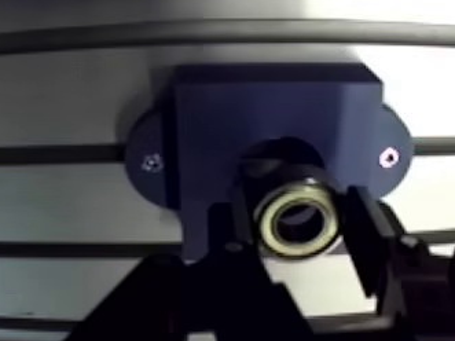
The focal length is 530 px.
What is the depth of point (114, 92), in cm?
20.7
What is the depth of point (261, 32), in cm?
20.1
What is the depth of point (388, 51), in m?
0.20
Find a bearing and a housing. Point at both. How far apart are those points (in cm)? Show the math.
Bearing: at (297, 222), depth ≈ 18.1 cm
Housing: at (224, 127), depth ≈ 18.7 cm
Offset across the image ≈ 4.2 cm
Depth offset = 18.7 − 18.1 = 0.6 cm
Straight-line distance = √(offset across the image² + depth offset²) = √(4.2² + 0.6²) = 4.2 cm
